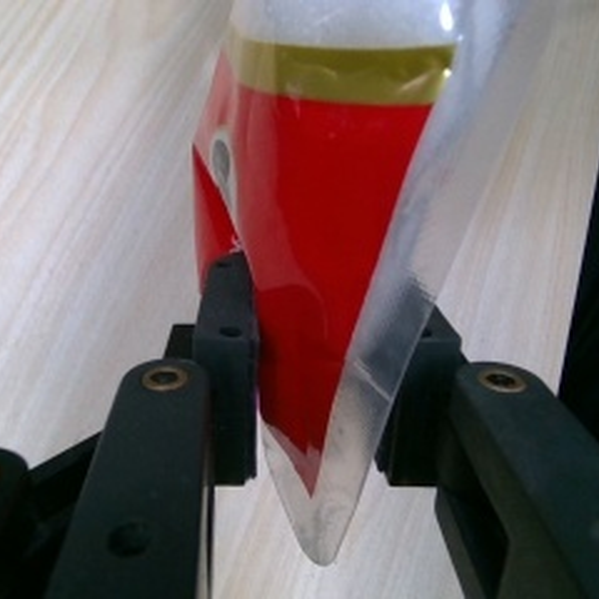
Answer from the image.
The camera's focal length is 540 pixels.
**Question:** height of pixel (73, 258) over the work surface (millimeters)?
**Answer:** Pixel (73, 258) is 0 mm above the work surface.

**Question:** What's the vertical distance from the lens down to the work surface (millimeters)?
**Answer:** The lens's height over the work surface is 220 mm.

